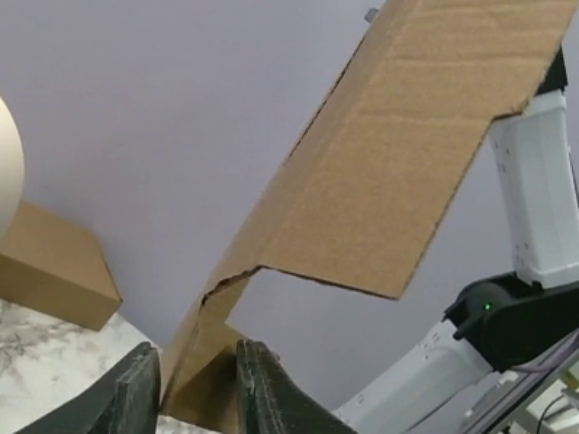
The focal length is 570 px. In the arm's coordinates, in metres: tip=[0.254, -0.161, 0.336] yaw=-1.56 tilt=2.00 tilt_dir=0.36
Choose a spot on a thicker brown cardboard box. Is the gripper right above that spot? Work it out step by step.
Thicker brown cardboard box: at (375, 222)
Going straight down, the gripper lands at: (196, 352)
Gap right in the picture ~ 0.007 m
Gap up in the picture ~ -0.019 m (measured in the arm's xy plane; from this camera angle, the point appears above the landing spot)
Picture right, in the arm's axes = (cos(yaw), sin(yaw)) = (cos(-1.56), sin(-1.56)) = (0.011, -1.000)
Picture up, in the arm's axes = (-sin(yaw), cos(yaw)) = (1.000, 0.011)
Move = gap right * picture right + gap up * picture up = 0.007 * (0.011, -1.000) + (-0.019) * (1.000, 0.011) = (-0.019, -0.007) m
New position = tip + move = (0.254, -0.161) + (-0.019, -0.007) = (0.235, -0.168) m
Length of the move = sqrt((-0.019)**2 + (-0.007)**2) = 0.02025 m
Lined up (within 0.02 m)? 0.02025 >= 0.02, so no
